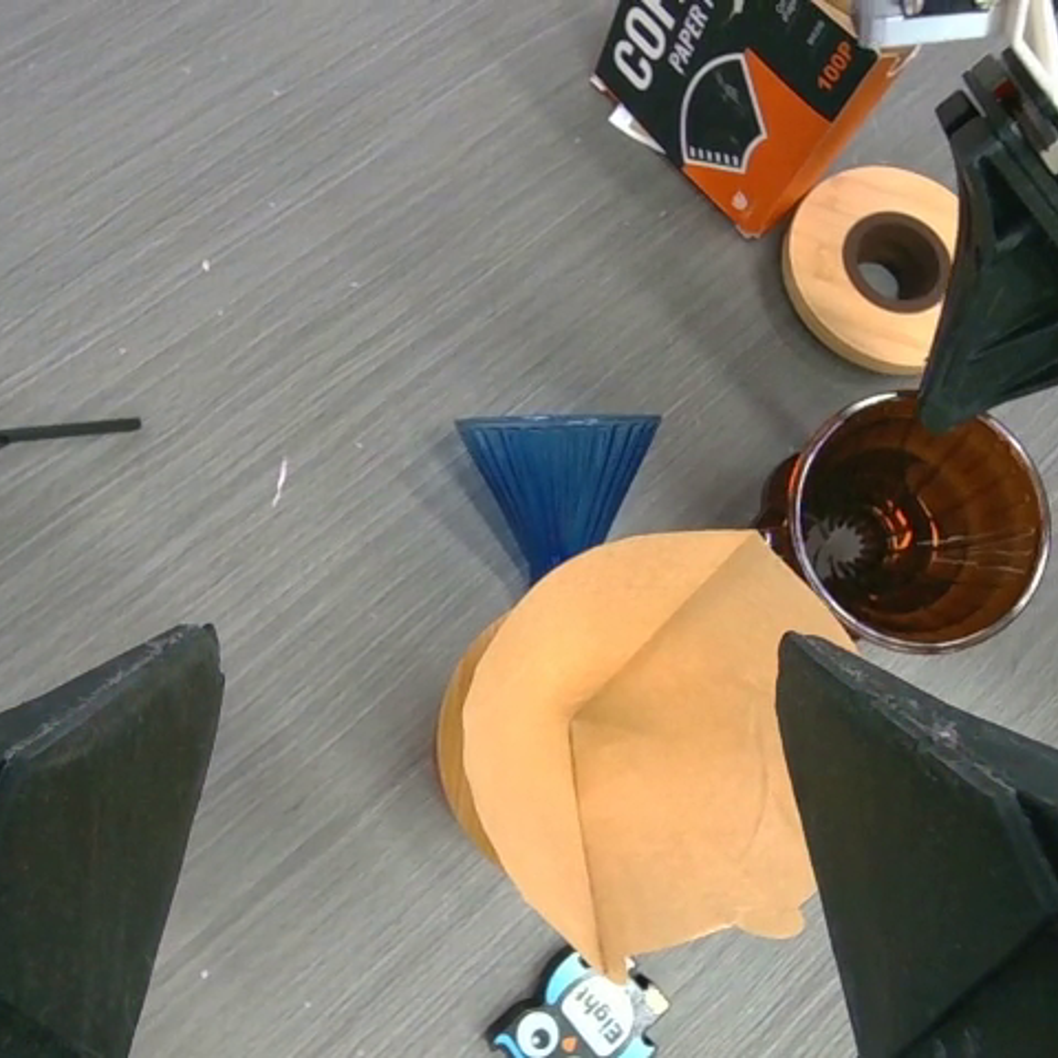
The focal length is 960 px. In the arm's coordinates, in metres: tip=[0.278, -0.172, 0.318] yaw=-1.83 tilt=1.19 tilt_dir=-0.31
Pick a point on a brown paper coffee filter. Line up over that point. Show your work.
Brown paper coffee filter: pixel (618, 715)
Where the gripper would land: (462, 717)
Offset right in the picture ≈ 0.054 m
Offset up in the picture ≈ 0.011 m
Picture right, in the arm's axes = (cos(yaw), sin(yaw)) = (cos(-1.83), sin(-1.83)) = (-0.256, -0.967)
Picture up, in the arm's axes = (-sin(yaw), cos(yaw)) = (0.967, -0.256)
Move = offset right · picture right + offset up · picture up = 0.054 · (-0.256, -0.967) + 0.011 · (0.967, -0.256) = (-0.003, -0.055) m
Goal = tip + move = (0.278, -0.172) + (-0.003, -0.055) = (0.275, -0.227) m
Distance to move = √((-0.003)² + (-0.055)²) = 0.055 m
Lined up to begin with (within 0.02 m)? 0.055 ≥ 0.02, so no
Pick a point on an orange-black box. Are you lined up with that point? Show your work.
Orange-black box: pixel (748, 82)
Where the gripper would land: (462, 717)
Offset right in the picture ≈ 0.143 m
Offset up in the picture ≈ 0.322 m
Picture right, in the arm's axes = (cos(yaw), sin(yaw)) = (cos(-1.83), sin(-1.83)) = (-0.256, -0.967)
Picture up, in the arm's axes = (-sin(yaw), cos(yaw)) = (0.967, -0.256)
Move = offset right · picture right + offset up · picture up = 0.143 · (-0.256, -0.967) + 0.322 · (0.967, -0.256) = (0.275, -0.221) m
Goal = tip + move = (0.278, -0.172) + (0.275, -0.221) = (0.553, -0.393) m
Distance to move = √(0.275² + (-0.221)²) = 0.353 m
Lined up (within 0.02 m)? 0.353 ≥ 0.02, so no
